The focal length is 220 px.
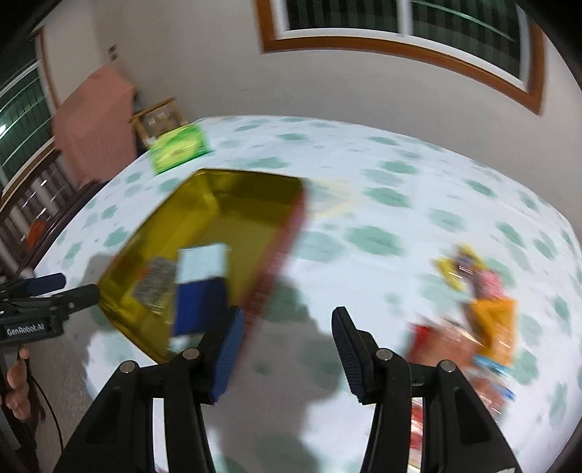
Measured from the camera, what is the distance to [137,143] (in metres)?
1.78

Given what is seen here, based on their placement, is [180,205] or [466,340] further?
[180,205]

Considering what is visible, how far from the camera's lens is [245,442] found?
132 millimetres

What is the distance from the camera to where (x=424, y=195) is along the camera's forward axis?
0.958 ft

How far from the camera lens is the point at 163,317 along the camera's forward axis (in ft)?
0.70

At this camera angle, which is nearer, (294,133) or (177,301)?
(177,301)

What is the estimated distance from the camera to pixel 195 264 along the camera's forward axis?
229 millimetres

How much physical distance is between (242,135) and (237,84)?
1011 mm

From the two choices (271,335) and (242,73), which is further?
(242,73)

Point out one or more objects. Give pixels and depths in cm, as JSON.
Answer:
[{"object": "desk", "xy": [382, 218], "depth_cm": 26.9}]

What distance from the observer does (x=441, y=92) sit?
654 millimetres

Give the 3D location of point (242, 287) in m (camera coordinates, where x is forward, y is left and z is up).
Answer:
(0.229, 0.046, -0.038)

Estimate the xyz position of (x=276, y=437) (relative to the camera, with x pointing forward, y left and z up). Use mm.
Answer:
(134, 8, -150)

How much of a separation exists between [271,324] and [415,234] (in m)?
0.20

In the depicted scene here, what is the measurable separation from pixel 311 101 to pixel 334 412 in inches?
51.55

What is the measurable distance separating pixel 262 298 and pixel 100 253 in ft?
1.02

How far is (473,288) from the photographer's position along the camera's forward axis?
189 millimetres

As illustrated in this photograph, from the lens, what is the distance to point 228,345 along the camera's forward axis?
8.5cm
